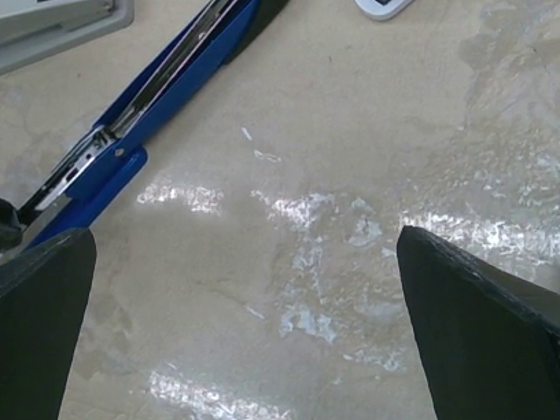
What's the range from the camera to pixel column 323, row 153? Report lengths in m. Return JSON.
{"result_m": 0.291}

What's the range from the camera to pixel column 509, row 202? Report lengths in m. Return JSON.
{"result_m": 0.255}

What's the range from the camera to pixel column 175, row 408? Report lengths in m. Return JSON.
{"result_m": 0.297}

What's the range from the camera to pixel column 50, row 387? Report lengths in m. Return JSON.
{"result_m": 0.118}

What's the range from the camera to pixel column 529, row 29? Report lengths in m. Return JSON.
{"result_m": 0.264}

What's the range from the camera to pixel column 107, row 412? Report lengths in m. Return JSON.
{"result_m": 0.312}

Does the gap between the lens and pixel column 548, row 70 exceed 0.6 m? Return JSON.
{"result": false}

